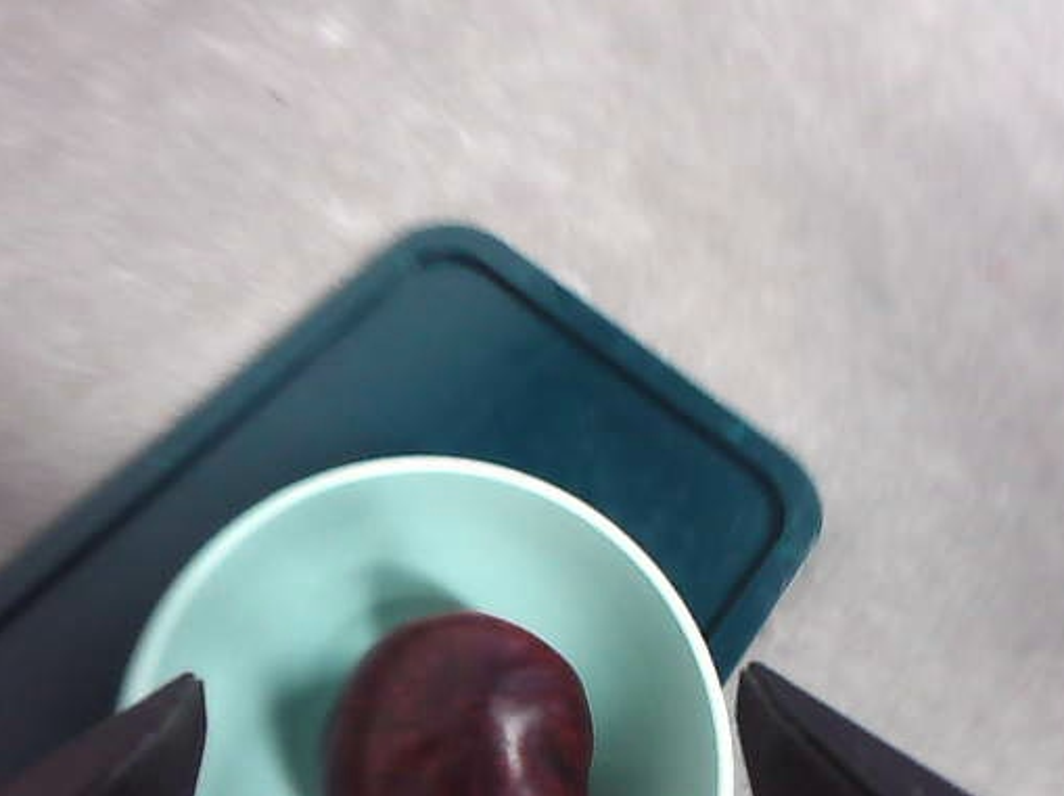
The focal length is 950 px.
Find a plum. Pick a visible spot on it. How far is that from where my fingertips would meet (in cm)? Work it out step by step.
Where the fingertips would meet: at (483, 695), depth ≈ 12.3 cm
Plum: at (460, 790), depth ≈ 18.9 cm
Forward = object depth − fingertip depth = 18.9 − 12.3 = 6.6 cm
Right of the fingertips ≈ -0.4 cm
Down from the fingertips ≈ 3.5 cm
Distance = √(forward² + right² + down²) = √(6.6² + (-0.4)² + 3.5²) = 7.5 cm
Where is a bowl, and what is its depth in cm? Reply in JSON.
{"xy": [630, 654], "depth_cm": 22.3}
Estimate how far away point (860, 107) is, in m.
0.389
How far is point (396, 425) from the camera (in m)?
0.286
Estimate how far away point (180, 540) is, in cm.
26.0
